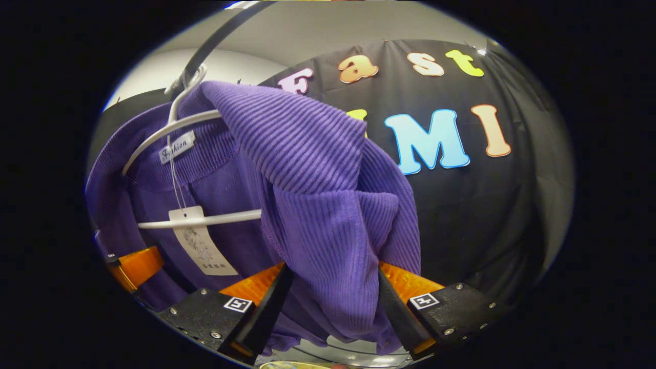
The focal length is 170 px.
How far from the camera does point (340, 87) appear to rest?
0.82m

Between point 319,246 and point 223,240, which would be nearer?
point 319,246

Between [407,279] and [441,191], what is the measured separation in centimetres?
72.9

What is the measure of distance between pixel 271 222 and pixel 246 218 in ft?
0.08

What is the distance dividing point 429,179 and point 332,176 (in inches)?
29.45

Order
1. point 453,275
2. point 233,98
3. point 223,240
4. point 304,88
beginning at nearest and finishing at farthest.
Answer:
1. point 233,98
2. point 223,240
3. point 453,275
4. point 304,88

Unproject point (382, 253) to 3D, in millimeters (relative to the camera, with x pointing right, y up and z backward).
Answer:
(43, -59, -117)

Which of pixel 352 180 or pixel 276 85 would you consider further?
pixel 276 85

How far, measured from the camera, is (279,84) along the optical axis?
100.4 centimetres

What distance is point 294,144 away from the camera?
0.245 feet

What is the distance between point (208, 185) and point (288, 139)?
3.62 inches

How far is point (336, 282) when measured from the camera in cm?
9.0

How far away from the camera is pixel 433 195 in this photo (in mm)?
660

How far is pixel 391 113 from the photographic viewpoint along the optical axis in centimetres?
71.7

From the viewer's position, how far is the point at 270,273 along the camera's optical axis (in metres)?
0.11

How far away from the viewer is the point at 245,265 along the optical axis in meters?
0.13

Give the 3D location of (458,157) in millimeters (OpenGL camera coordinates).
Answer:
(619, 171, -584)

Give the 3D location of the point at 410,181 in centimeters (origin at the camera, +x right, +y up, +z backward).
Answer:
(38.5, 3.8, -70.5)

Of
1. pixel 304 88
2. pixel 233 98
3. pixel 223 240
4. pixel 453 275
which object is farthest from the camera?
pixel 304 88

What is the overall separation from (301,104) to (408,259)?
14.5 cm

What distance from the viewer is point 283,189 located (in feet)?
0.26

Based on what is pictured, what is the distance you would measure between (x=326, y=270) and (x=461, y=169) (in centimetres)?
81.1
